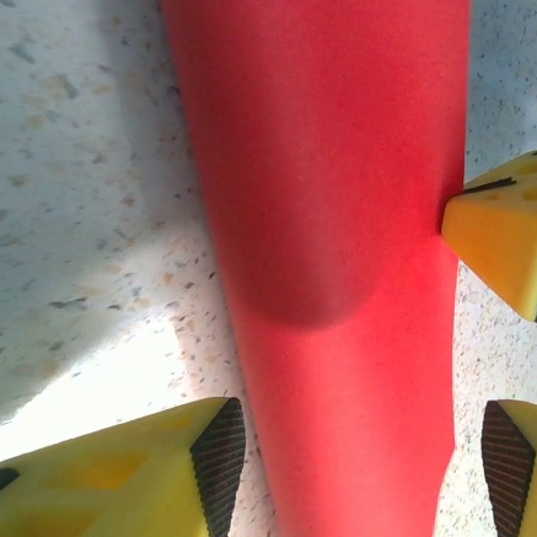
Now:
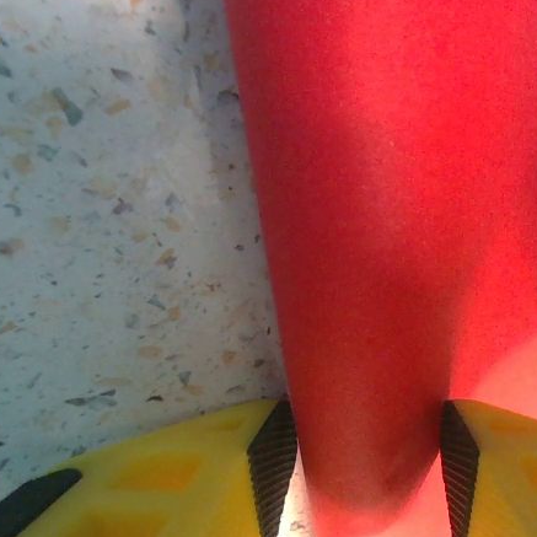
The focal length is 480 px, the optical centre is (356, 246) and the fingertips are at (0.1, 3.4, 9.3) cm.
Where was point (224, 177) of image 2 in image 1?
[169, 145]
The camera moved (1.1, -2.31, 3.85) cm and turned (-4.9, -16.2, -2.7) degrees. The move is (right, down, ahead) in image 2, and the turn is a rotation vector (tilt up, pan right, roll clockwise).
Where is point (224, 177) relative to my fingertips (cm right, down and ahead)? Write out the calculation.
In image 1: (169, 145)
Lens distortion: small
Corrected for the turn = (169, 145) rotated by (4.9, 16.2, 2.7) degrees = (317, 104)
Shift in x = 317 - 224 = 93 px
Pixels from centre = 317 - 356 = -39 px
Depth = (focal length × move right - pixels from centre × move ahead) / shift = (480 × 1.1 - (-39) × 3.85) / 93 = (528 - (-150.15)) / 93 = 678.15 / 93 = 7.3 cm
Right of the camera = (x - centre x) × depth / focal length = (224 - 356) × 7.3 / 480 = -2.0 cm
Down from the camera = (y - centre y) × depth / focal length = (177 - 246) × 7.3 / 480 = -1.0 cm
From the fingertips = (right, down, depth) - fingertips = (-2.0, -1.0, 7.3) - (0.1, 3.4, 9.3) = (-2.1, -4.4, -2.0) cm
Between the fingers? no
